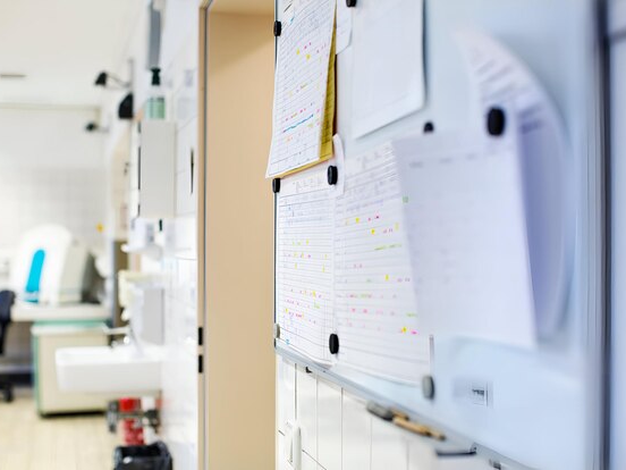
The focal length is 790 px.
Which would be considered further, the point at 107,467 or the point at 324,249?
the point at 107,467

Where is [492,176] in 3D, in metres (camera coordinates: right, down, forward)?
(0.19, -0.06, 0.83)

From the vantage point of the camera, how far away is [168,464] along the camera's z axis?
364 centimetres

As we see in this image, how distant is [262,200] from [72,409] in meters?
3.92

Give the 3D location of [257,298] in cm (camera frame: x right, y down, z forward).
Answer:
(-19, 22, 279)

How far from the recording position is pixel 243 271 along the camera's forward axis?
2.78 m

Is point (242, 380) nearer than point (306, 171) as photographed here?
No

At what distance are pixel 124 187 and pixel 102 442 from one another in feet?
8.49

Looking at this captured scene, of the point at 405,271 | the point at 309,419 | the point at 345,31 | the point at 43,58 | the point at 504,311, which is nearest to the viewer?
the point at 504,311

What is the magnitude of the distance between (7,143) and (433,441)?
7472mm

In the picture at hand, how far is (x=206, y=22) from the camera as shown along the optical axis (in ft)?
9.01

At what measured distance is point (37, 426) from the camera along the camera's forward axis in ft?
18.9

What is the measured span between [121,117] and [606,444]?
15.2 ft

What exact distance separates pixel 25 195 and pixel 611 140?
7582 millimetres

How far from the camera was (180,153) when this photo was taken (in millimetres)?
3327

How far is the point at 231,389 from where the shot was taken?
9.11 feet

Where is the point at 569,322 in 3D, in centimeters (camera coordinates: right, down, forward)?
(25, 9, 77)

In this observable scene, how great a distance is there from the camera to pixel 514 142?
0.80 m

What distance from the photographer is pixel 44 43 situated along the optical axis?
544 centimetres

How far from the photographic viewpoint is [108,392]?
3788 millimetres

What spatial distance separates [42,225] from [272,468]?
5520 mm

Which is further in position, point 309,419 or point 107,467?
point 107,467

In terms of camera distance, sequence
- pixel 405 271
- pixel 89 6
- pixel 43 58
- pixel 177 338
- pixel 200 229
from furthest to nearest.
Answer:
pixel 43 58 > pixel 89 6 > pixel 177 338 > pixel 200 229 > pixel 405 271
